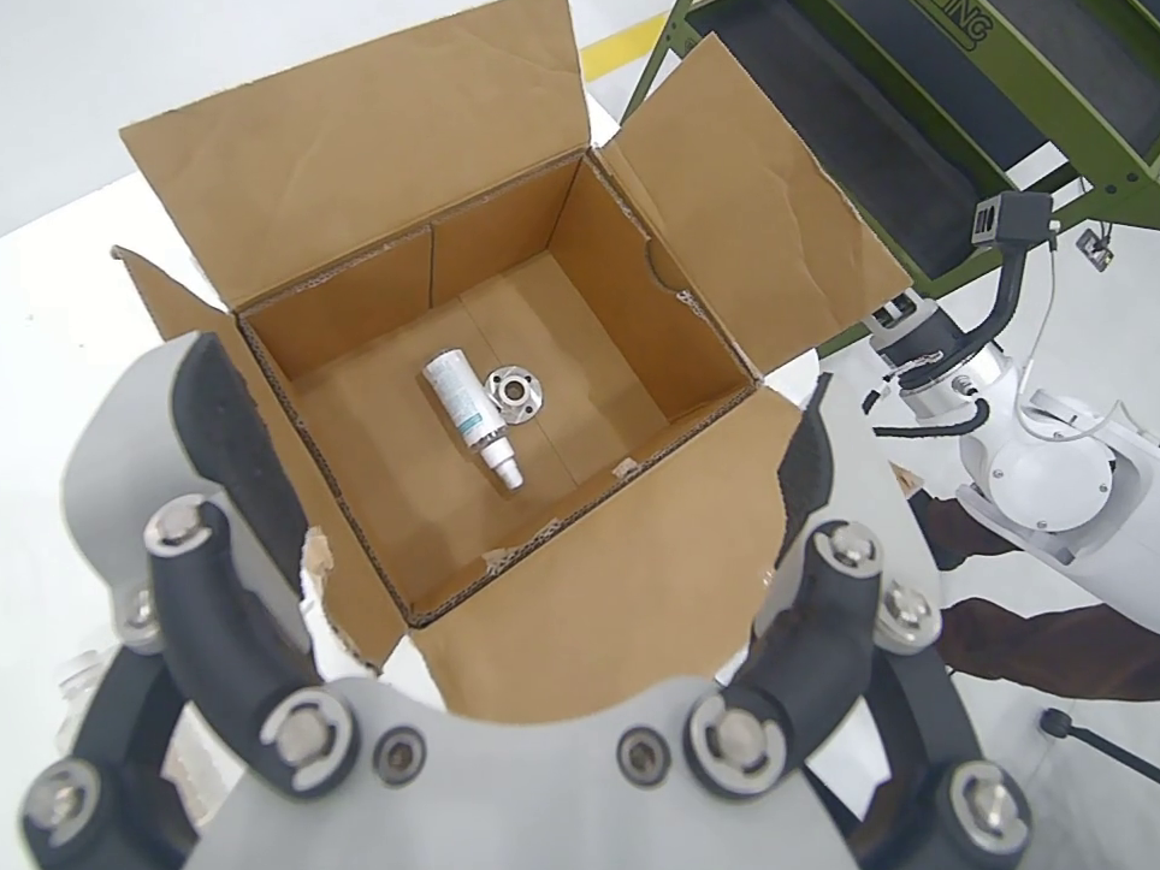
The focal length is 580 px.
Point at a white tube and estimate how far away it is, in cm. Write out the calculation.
Pixel: (450, 373)
Opposite edges: (438, 355), (518, 488)
Apparent span = sqrt((518 - 438)^2 + (488 - 355)^2) = 155 px
Physical span: about 13.5 cm
Depth = focal length * physical span / apparent span = 580 * 13.5 / 155 = 50.5 cm
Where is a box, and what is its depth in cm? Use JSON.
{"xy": [391, 201], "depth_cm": 40.5}
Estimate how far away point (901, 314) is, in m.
0.421
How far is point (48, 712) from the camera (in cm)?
40.9
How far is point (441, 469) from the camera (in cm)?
51.8
